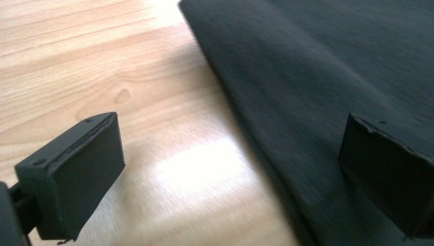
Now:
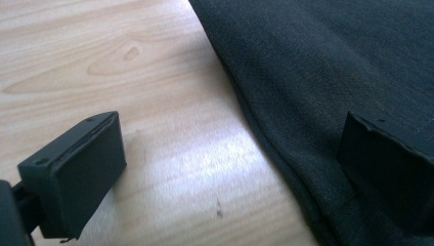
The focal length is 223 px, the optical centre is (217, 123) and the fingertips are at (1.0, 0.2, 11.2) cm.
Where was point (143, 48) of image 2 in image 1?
[134, 90]
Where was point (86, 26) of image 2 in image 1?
[73, 66]
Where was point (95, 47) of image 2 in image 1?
[84, 90]
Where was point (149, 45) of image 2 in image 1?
[141, 86]
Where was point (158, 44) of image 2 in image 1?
[149, 85]
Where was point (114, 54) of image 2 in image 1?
[103, 98]
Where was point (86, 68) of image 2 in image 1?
[74, 113]
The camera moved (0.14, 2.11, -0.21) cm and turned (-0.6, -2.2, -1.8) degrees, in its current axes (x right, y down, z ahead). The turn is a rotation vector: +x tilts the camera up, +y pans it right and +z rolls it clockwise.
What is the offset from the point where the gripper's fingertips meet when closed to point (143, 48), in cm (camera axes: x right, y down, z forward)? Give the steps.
In image 1: (134, 90)
Lens distortion: small
Corrected for the turn = (134, 90) rotated by (0.6, 2.2, 1.8) degrees = (145, 86)
Parallax in y = 86 − 48 = 38 px
Pixels from centre = 86 − 123 = -37 px
Depth = (focal length × move down − pixels from centre × move ahead) ÷ parallax = (223 × 2.11 − (-37) × (-0.21)) ÷ 38 = (470.53 − 7.77) ÷ 38 = 462.76 ÷ 38 = 12.2 cm
Right of the camera = (x − centre x) × depth ÷ focal length = (143 − 217) × 12.2 ÷ 223 = -4.0 cm
Down from the camera = (y − centre y) × depth ÷ focal length = (48 − 123) × 12.2 ÷ 223 = -4.1 cm
Offset = (right, down, depth) − fingertips = (-4.0, -4.1, 12.2) − (1.0, 0.2, 11.2) = (-5.0, -4.3, 1.0) cm
Would closing now pinch that exact spot? no
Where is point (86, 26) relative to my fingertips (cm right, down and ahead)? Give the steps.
In image 1: (73, 66)
Lens distortion: small
Corrected for the turn = (73, 66) rotated by (0.6, 2.2, 1.8) degrees = (86, 61)
Parallax in y = 61 − 26 = 35 px
Pixels from centre = 61 − 123 = -62 px
Depth = (focal length × move down − pixels from centre × move ahead) ÷ parallax = (223 × 2.11 − (-62) × (-0.21)) ÷ 35 = (470.53 − 13.02) ÷ 35 = 457.51 ÷ 35 = 13.1 cm
Right of the camera = (x − centre x) × depth ÷ focal length = (86 − 217) × 13.1 ÷ 223 = -7.7 cm
Down from the camera = (y − centre y) × depth ÷ focal length = (26 − 123) × 13.1 ÷ 223 = -5.7 cm
Offset = (right, down, depth) − fingertips = (-7.7, -5.7, 13.1) − (1.0, 0.2, 11.2) = (-8.7, -5.9, 1.9) cm
Would closing now pinch that exact spot? no
